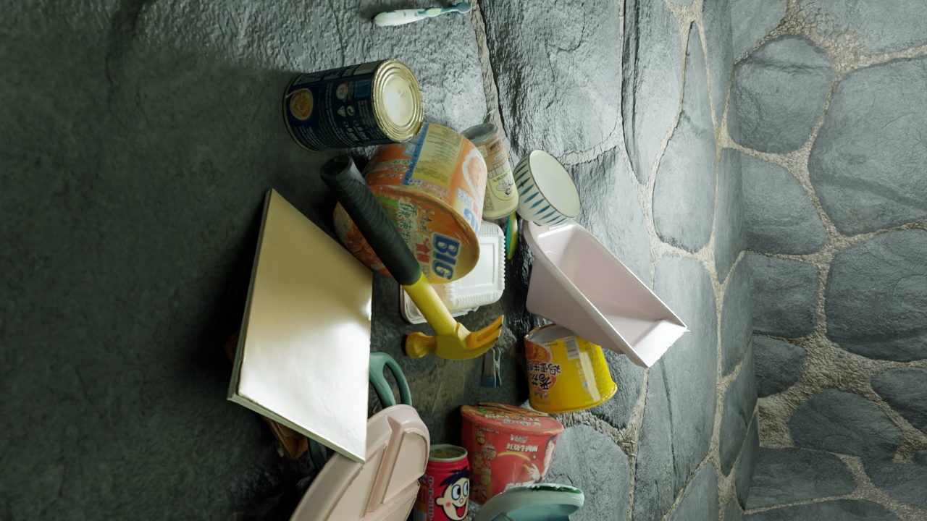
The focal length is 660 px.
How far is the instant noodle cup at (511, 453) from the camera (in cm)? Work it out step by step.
Edge pixels: (461, 429), (564, 429)
True span ≈ 13.4 cm
Span in the image = 564 - 461 = 103 px
Distance = focal length · true span / span in the image = 660 · 13.4 / 103 = 85.9 cm
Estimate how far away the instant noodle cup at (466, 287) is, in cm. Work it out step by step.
Edge pixels: (402, 316), (503, 233)
True span ≈ 16.3 cm
Span in the image = √((503 - 402)² + (316 - 233)²) = 131 px
Distance = focal length · true span / span in the image = 660 · 16.3 / 131 = 82.1 cm
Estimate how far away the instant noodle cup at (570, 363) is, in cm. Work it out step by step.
Edge pixels: (528, 387), (617, 387)
True span ≈ 13.7 cm
Span in the image = 617 - 528 = 89 px
Distance = focal length · true span / span in the image = 660 · 13.7 / 89 = 101.6 cm
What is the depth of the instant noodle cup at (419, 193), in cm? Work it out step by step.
Edge pixels: (433, 123), (433, 284)
True span ≈ 16.7 cm
Span in the image = 284 - 123 = 161 px
Distance = focal length · true span / span in the image = 660 · 16.7 / 161 = 68.5 cm
